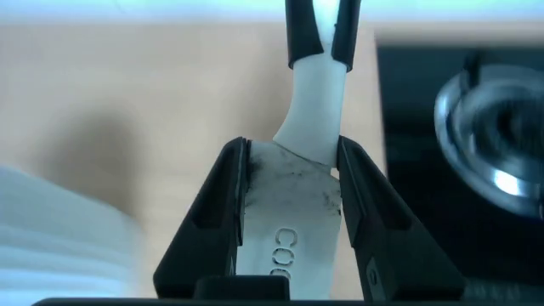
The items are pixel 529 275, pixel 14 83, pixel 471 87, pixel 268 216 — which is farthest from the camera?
pixel 14 83

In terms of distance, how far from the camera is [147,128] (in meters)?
0.495

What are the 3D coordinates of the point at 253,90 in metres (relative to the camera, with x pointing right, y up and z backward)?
(-0.031, 0.117, -0.516)

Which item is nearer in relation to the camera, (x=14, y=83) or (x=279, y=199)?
(x=279, y=199)

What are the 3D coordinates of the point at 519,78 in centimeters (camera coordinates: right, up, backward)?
(38.6, 11.7, -42.9)

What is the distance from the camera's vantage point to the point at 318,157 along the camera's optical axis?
0.440ft

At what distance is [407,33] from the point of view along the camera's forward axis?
51.6 cm

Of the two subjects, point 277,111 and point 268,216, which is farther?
point 277,111

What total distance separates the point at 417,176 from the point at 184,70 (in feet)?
1.526

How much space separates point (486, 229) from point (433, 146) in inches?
5.02

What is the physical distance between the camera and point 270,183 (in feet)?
0.428

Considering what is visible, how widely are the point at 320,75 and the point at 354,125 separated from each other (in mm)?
335

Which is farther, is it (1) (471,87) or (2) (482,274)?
(1) (471,87)

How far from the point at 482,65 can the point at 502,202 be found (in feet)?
0.807

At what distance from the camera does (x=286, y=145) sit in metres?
0.134

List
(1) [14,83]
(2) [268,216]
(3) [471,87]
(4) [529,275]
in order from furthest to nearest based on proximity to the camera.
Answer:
(1) [14,83] → (3) [471,87] → (4) [529,275] → (2) [268,216]

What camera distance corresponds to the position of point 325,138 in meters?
0.134

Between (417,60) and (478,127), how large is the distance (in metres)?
0.169

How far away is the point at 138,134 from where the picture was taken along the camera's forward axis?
0.490 metres

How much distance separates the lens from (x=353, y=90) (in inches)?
19.22

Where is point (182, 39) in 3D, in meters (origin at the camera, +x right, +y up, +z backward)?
(-0.194, 0.252, -0.612)

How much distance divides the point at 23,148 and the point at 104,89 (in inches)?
6.87

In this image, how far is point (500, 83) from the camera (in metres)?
0.421
